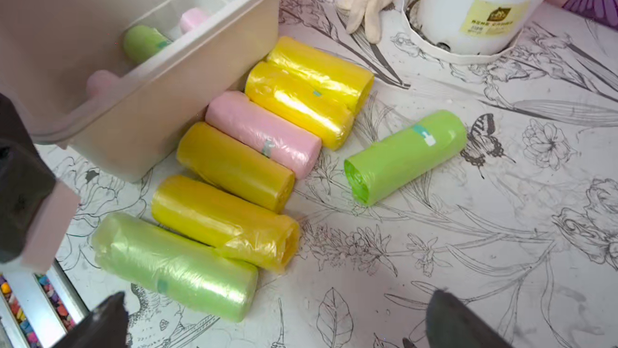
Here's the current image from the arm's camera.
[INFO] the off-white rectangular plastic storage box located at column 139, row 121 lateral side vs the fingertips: Left.
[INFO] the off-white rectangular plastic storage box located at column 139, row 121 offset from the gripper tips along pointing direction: 0.206 meters.
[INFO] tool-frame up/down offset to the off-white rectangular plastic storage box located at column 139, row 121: Down: 0.033 meters.
